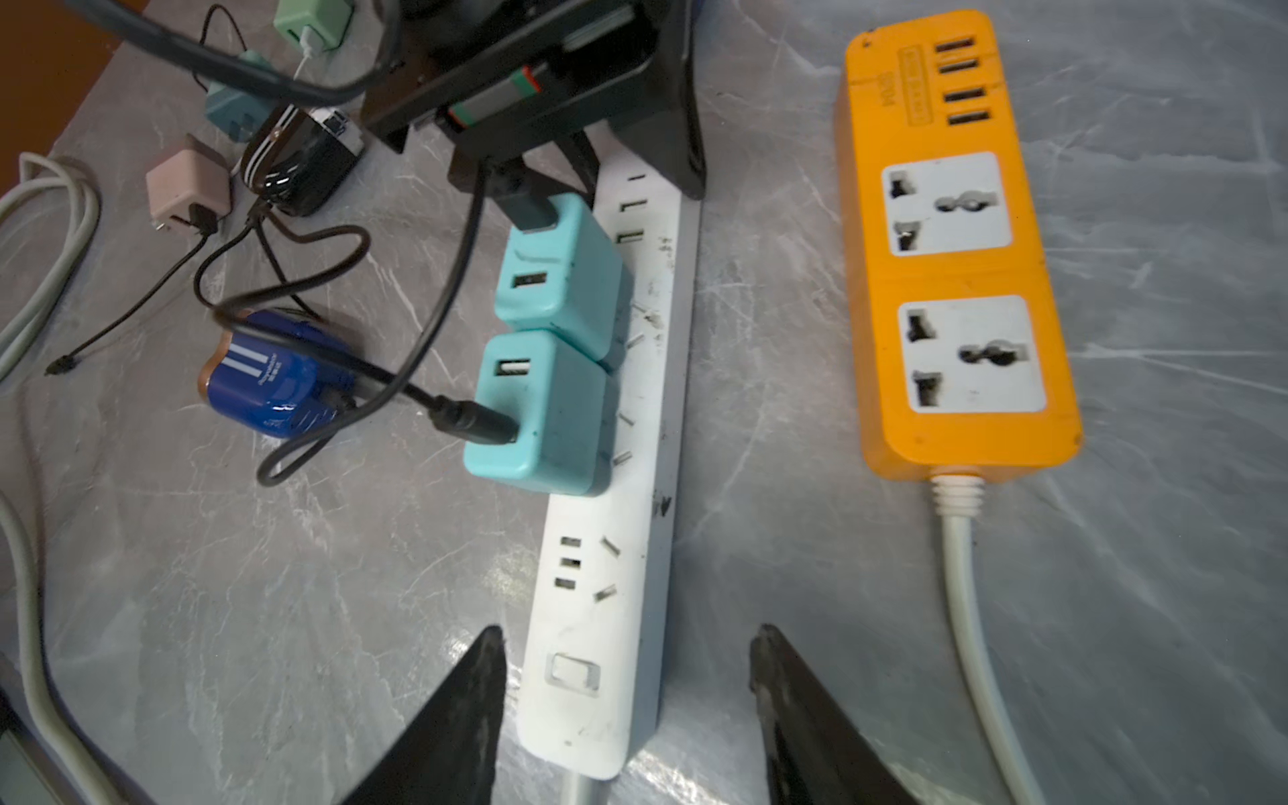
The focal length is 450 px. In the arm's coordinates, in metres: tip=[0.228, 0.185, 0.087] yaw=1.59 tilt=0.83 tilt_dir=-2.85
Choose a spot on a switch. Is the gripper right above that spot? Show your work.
Switch: at (575, 672)
Spot straight below the gripper: (691, 612)
Offset right in the image ≈ -0.031 m
Offset up in the image ≈ -0.013 m
Image right, in the arm's axes = (cos(yaw), sin(yaw)) = (cos(1.59), sin(1.59)) = (-0.019, 1.000)
Image up, in the arm's axes = (-sin(yaw), cos(yaw)) = (-1.000, -0.019)
Move = offset right * image right + offset up * image up = -0.031 * (-0.019, 1.000) + (-0.013) * (-1.000, -0.019) = (0.014, -0.031) m
Target = tip + move = (0.228, 0.185) + (0.014, -0.031) = (0.242, 0.154) m
Length of the move = sqrt(0.014^2 + (-0.031)^2) = 0.034 m
Lined up (within 0.02 m)? 0.034 >= 0.02, so no
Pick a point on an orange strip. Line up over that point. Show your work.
Orange strip: at (954, 280)
Spot straight below the gripper: (691, 612)
Offset right in the image ≈ 0.092 m
Offset up in the image ≈ 0.095 m
Image right, in the arm's axes = (cos(yaw), sin(yaw)) = (cos(1.59), sin(1.59)) = (-0.019, 1.000)
Image up, in the arm's axes = (-sin(yaw), cos(yaw)) = (-1.000, -0.019)
Move = offset right * image right + offset up * image up = 0.092 * (-0.019, 1.000) + 0.095 * (-1.000, -0.019) = (-0.097, 0.090) m
Target = tip + move = (0.228, 0.185) + (-0.097, 0.090) = (0.131, 0.275) m
Length of the move = sqrt((-0.097)^2 + 0.090^2) = 0.132 m
Lined up to begin with (within 0.02 m)? 0.132 >= 0.02, so no
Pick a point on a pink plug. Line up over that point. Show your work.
Pink plug: at (189, 189)
Spot straight below the gripper: (691, 612)
Offset right in the image ≈ -0.315 m
Offset up in the image ≈ 0.228 m
Image right, in the arm's axes = (cos(yaw), sin(yaw)) = (cos(1.59), sin(1.59)) = (-0.019, 1.000)
Image up, in the arm's axes = (-sin(yaw), cos(yaw)) = (-1.000, -0.019)
Move = offset right * image right + offset up * image up = -0.315 * (-0.019, 1.000) + 0.228 * (-1.000, -0.019) = (-0.222, -0.319) m
Target = tip + move = (0.228, 0.185) + (-0.222, -0.319) = (0.006, -0.134) m
Length of the move = sqrt((-0.222)^2 + (-0.319)^2) = 0.389 m
Lined up to begin with (within 0.02 m)? 0.389 >= 0.02, so no
